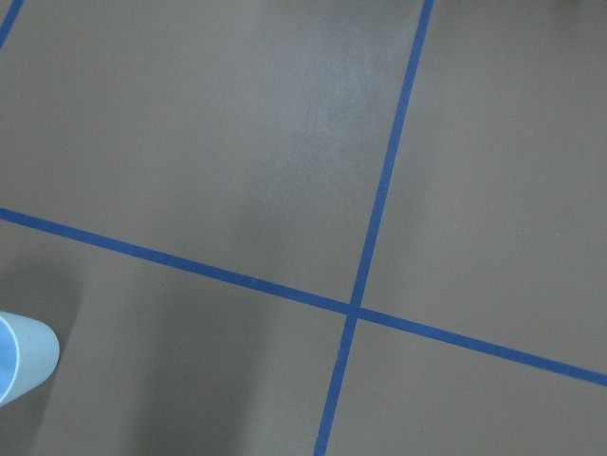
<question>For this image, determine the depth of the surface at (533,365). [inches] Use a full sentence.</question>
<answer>The depth of the surface at (533,365) is 15.8 inches.</answer>
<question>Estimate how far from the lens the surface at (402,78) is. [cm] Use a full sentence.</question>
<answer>The camera sees the surface at (402,78) at a depth of 45.0 centimetres.</answer>
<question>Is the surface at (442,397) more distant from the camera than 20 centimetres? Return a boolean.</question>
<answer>True</answer>
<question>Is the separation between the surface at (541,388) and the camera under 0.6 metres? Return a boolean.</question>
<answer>True</answer>
